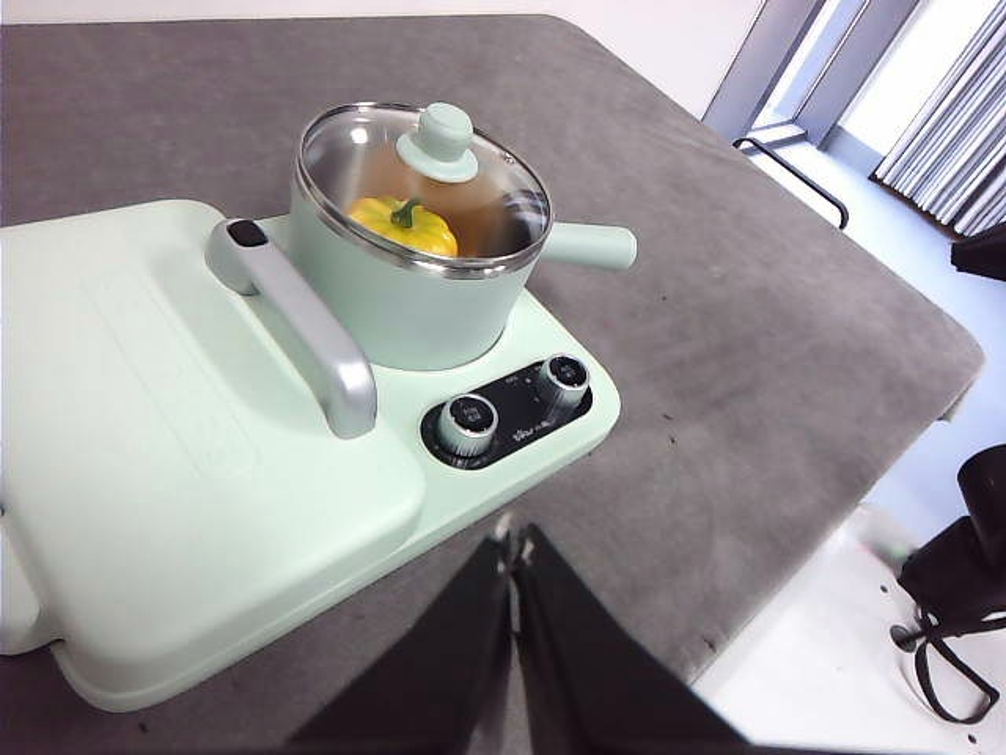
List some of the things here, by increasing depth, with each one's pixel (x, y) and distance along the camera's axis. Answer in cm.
light green electric cooker: [219, 431], 33.8 cm
yellow bell pepper: [409, 224], 44.6 cm
light green cooking pot: [422, 233], 44.9 cm
glass pot lid: [425, 189], 45.8 cm

